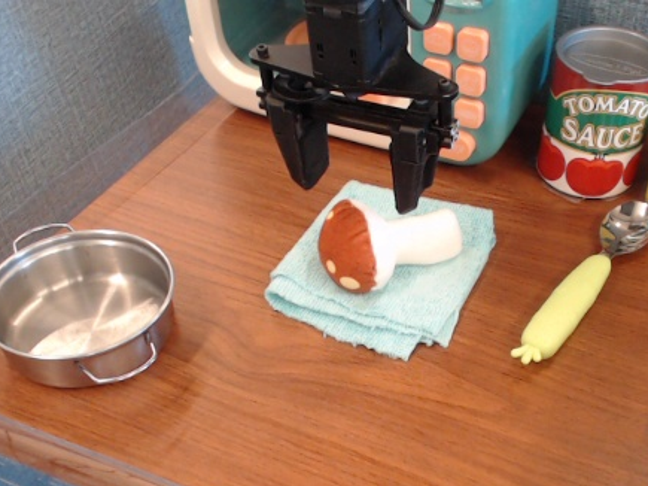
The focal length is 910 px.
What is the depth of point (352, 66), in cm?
39.7
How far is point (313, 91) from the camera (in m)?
0.43
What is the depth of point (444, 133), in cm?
41.1
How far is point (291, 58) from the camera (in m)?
0.42
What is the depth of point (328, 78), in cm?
40.6
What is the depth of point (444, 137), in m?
0.41
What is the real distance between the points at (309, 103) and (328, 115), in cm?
1.1
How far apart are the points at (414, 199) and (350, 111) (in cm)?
5.1
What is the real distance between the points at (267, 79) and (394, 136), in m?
0.07
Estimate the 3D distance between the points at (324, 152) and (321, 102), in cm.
4.3
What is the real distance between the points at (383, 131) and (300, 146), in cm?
4.5
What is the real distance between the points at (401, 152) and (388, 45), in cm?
4.8
